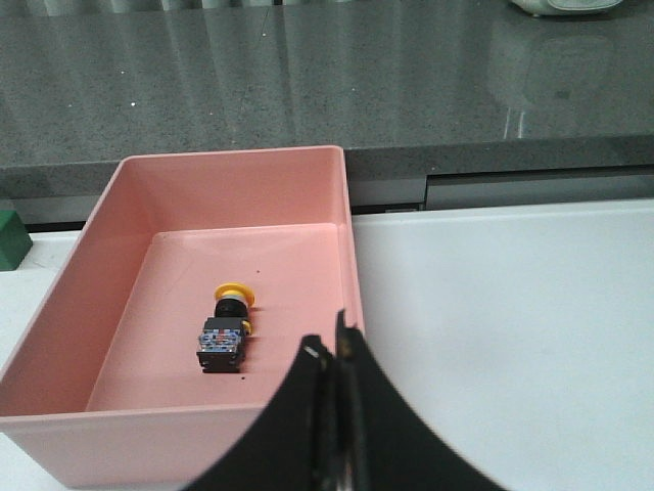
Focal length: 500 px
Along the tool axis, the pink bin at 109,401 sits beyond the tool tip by 0.247 m.
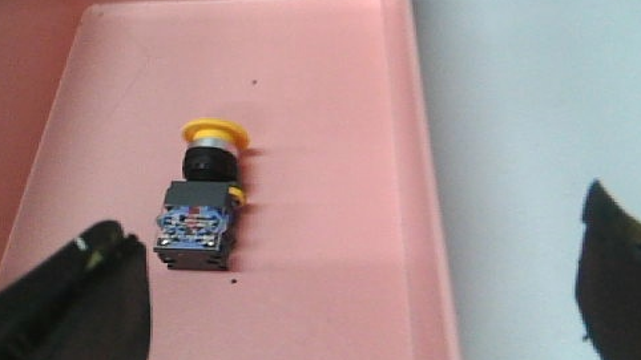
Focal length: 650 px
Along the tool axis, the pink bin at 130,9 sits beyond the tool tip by 0.364 m.
